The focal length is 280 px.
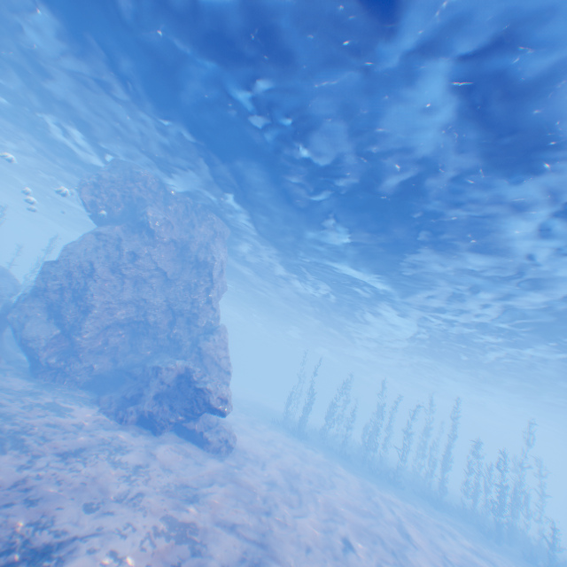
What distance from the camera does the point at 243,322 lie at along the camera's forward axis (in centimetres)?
6881

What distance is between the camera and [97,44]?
10.7 metres

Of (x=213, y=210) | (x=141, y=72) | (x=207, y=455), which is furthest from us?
(x=213, y=210)

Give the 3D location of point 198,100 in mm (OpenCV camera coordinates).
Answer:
(-3397, -7270, 11266)

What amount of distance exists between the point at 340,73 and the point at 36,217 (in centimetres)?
5903

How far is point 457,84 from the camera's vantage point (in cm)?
741

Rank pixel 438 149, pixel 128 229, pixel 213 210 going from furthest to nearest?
pixel 213 210
pixel 128 229
pixel 438 149

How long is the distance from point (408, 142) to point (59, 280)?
54.6 ft

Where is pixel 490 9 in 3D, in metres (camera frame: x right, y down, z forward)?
(4.36, -5.77, 5.97)

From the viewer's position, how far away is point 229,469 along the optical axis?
12.0m

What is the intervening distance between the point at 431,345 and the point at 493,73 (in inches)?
1038

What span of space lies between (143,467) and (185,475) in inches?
58.5

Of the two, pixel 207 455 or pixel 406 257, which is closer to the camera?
pixel 207 455

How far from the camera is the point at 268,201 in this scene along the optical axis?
1595 cm

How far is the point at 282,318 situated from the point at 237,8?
1582 inches

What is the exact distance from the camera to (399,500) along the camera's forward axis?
18.9 meters

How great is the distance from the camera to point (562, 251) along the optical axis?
437 inches

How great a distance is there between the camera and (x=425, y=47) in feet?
22.9

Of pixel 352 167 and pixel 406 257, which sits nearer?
pixel 352 167

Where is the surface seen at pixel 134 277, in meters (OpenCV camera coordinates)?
(-8.57, -0.33, 16.28)

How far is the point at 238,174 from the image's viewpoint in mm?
14688

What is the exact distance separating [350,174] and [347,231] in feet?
14.3

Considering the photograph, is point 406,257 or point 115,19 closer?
point 115,19
